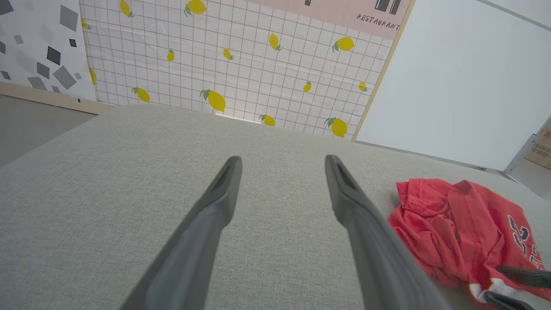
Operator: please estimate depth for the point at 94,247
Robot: In this image, the depth of the point at 94,247 is roughly 18.4 cm.
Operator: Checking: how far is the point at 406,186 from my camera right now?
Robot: The distance between the lens and the point at 406,186 is 30.3 cm.
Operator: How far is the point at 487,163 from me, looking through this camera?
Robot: The camera's distance to the point at 487,163 comes out to 125.3 cm.
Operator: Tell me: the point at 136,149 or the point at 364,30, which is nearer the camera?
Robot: The point at 136,149 and the point at 364,30 differ in depth, and the closer of them is the point at 136,149.
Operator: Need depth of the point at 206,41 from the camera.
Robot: Along the camera's viewing axis, the point at 206,41 is 83.8 cm out.
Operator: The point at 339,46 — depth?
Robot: The point at 339,46 appears at a camera distance of 83.4 cm.
